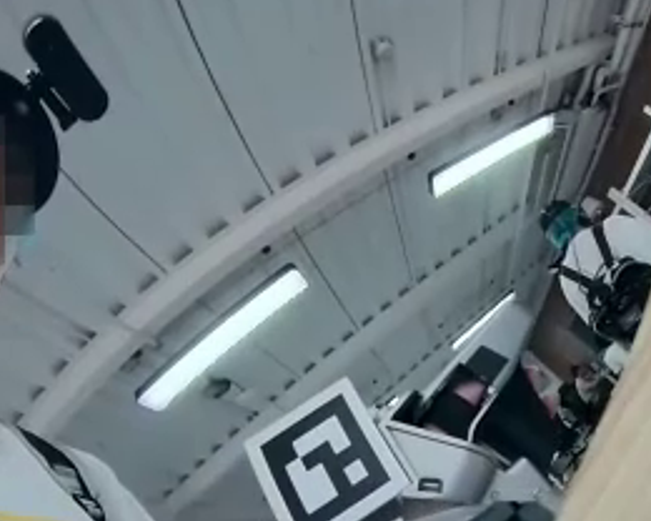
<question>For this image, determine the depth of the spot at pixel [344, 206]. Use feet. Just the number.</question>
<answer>9.3</answer>
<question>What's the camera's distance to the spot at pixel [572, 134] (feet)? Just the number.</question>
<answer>10.4</answer>
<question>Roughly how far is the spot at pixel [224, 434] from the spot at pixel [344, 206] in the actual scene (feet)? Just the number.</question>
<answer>8.4</answer>
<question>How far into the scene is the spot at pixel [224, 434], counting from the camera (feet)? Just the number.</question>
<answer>12.4</answer>
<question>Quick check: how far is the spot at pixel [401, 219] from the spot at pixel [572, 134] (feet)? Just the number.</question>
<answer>6.4</answer>
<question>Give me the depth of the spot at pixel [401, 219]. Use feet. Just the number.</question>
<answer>10.7</answer>
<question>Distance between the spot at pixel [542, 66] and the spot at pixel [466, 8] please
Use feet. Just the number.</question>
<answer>3.1</answer>
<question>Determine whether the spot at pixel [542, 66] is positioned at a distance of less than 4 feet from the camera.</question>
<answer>no</answer>
